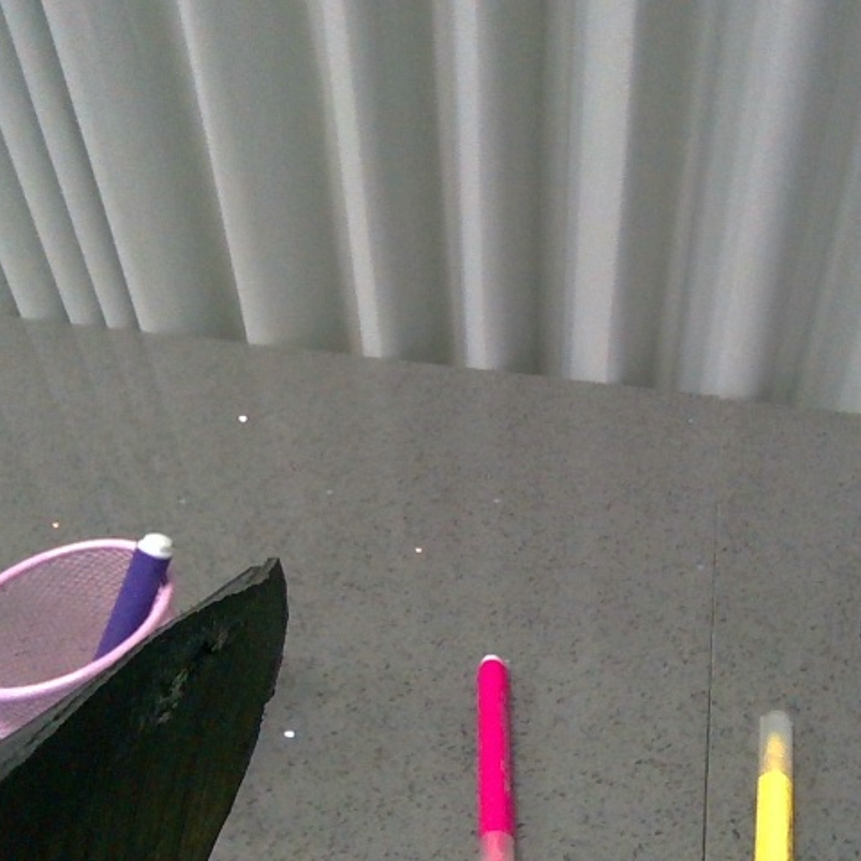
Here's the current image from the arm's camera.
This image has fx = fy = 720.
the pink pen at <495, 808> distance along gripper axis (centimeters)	11.4
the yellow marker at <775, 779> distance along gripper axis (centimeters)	12.8
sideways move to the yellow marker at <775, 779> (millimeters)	right by 110
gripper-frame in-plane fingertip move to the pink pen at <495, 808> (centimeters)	left by 1.8 and down by 22.7
